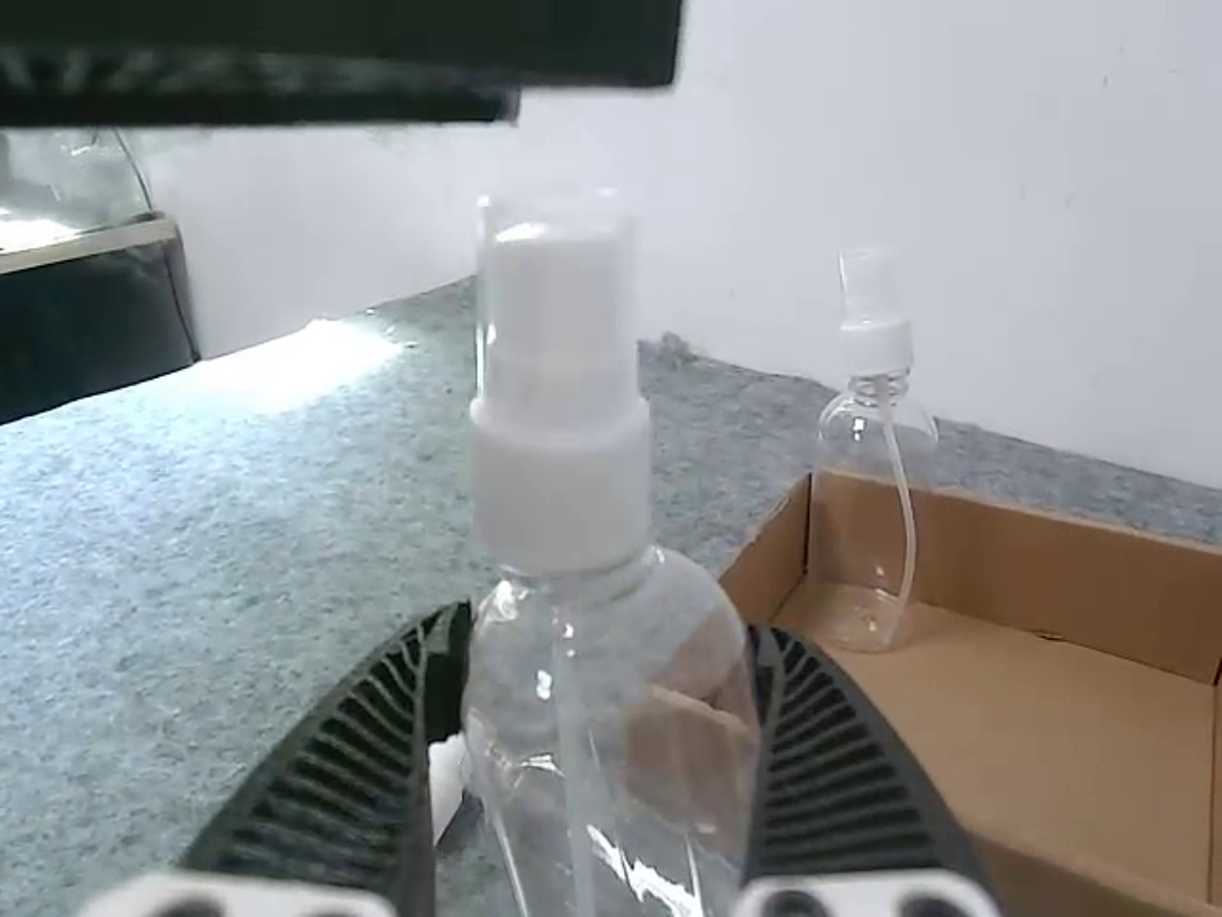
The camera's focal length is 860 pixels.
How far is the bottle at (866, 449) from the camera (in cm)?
30.1
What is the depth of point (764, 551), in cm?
31.2
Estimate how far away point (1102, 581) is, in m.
0.297
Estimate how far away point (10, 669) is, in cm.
33.0
